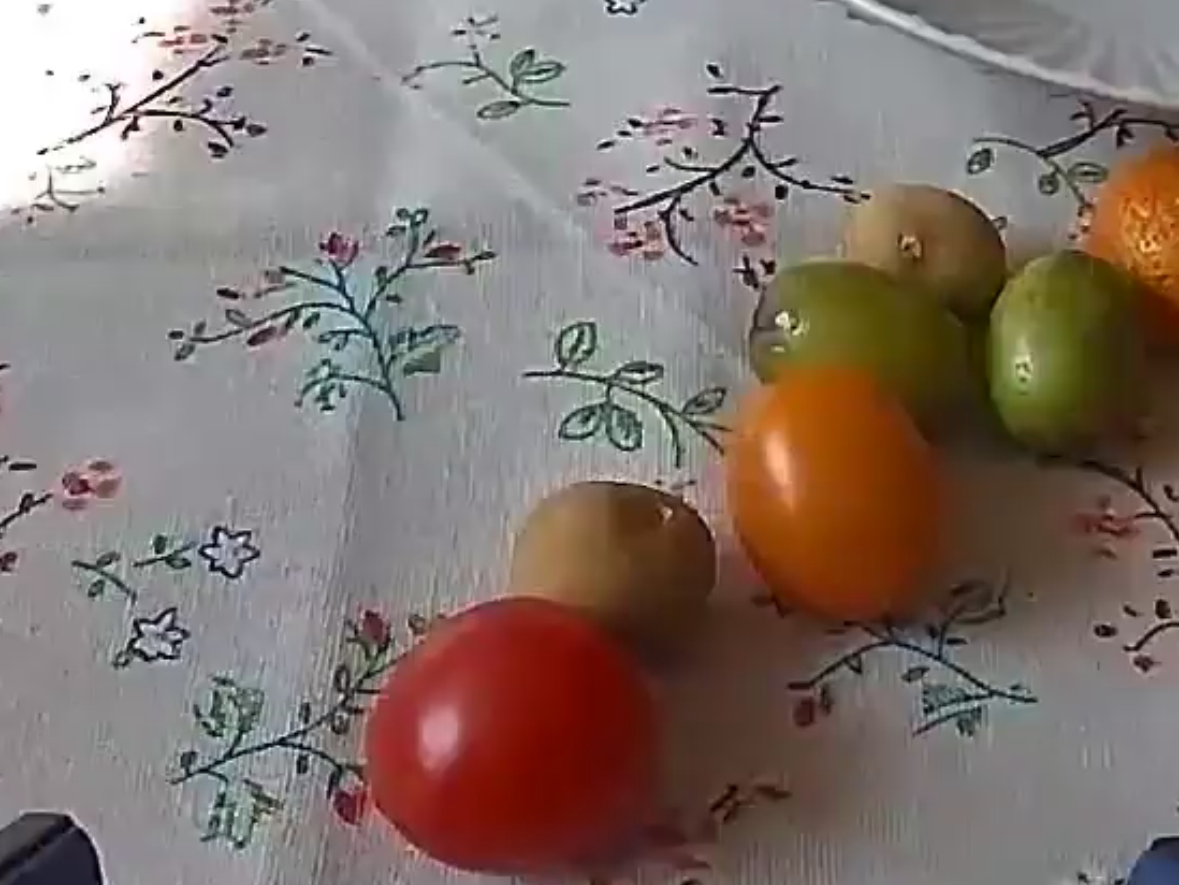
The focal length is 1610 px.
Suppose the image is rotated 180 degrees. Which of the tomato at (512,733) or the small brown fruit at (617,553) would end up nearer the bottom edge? the small brown fruit
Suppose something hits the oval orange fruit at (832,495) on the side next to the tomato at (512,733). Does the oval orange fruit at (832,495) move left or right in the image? right
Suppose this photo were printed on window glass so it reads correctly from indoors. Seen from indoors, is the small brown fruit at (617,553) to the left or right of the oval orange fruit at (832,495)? left
